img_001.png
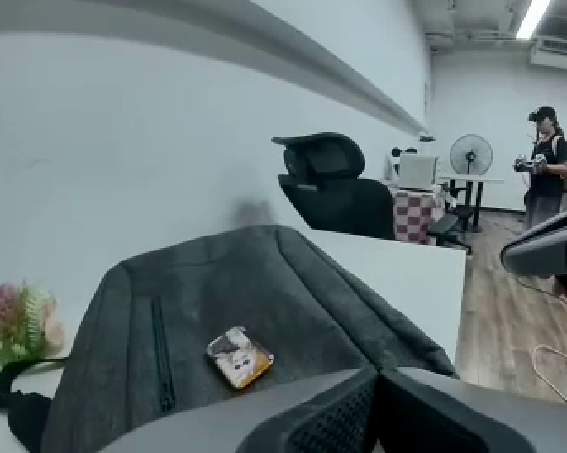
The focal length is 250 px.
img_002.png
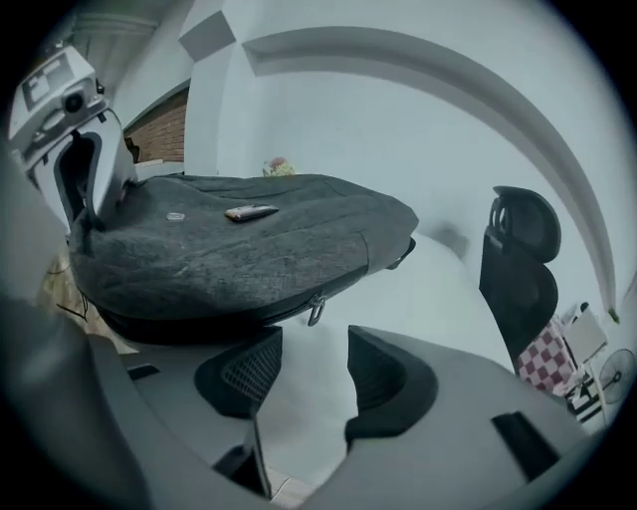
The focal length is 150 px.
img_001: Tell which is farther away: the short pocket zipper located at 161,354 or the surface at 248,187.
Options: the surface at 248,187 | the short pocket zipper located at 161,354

the surface at 248,187

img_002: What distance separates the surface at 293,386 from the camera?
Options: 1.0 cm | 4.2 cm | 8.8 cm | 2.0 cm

8.8 cm

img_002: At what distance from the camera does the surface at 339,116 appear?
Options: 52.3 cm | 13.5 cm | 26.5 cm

52.3 cm

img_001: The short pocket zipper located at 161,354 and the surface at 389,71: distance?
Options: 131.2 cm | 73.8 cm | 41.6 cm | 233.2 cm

233.2 cm

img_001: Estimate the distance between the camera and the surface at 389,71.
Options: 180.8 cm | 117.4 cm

180.8 cm

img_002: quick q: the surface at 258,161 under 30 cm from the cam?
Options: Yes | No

No

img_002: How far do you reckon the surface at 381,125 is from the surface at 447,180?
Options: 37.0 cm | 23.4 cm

37.0 cm

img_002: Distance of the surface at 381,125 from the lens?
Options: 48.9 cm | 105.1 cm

48.9 cm

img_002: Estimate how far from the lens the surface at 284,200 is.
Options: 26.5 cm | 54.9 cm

26.5 cm

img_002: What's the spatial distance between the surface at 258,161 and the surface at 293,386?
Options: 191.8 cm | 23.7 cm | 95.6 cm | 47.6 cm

95.6 cm

